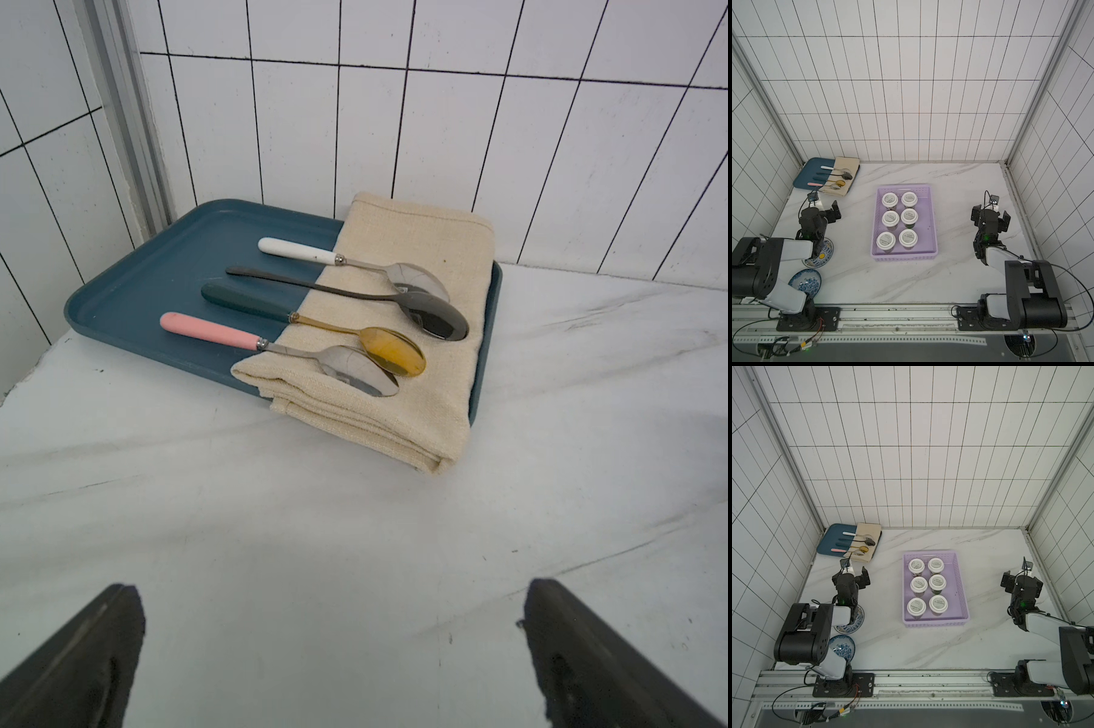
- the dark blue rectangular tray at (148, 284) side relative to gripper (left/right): Left
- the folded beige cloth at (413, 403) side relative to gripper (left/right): Right
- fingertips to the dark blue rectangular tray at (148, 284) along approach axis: 27.7 cm
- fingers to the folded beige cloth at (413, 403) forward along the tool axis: 14.2 cm
